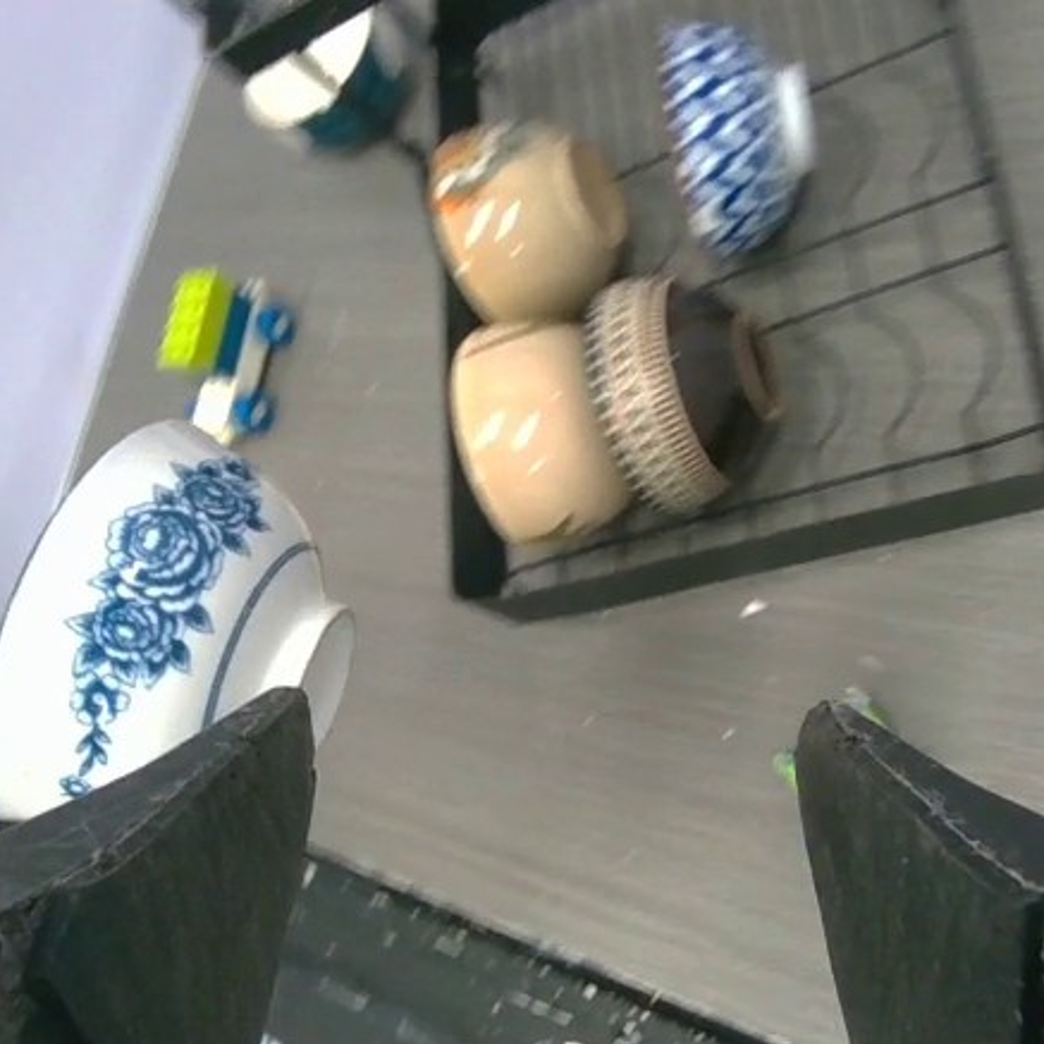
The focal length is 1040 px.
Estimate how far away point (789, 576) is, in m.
0.507
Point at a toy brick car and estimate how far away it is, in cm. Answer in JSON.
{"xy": [230, 323], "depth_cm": 69.6}
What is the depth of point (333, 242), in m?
0.721
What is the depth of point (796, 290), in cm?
53.5
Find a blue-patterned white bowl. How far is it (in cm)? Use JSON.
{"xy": [737, 106], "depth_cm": 45.3}
